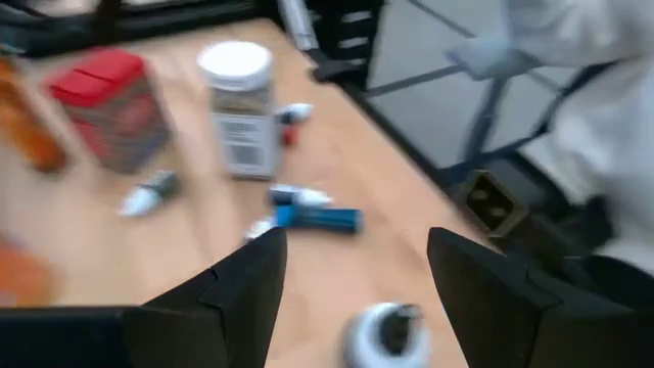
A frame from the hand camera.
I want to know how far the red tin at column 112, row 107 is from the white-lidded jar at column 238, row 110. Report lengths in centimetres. 10.1cm.
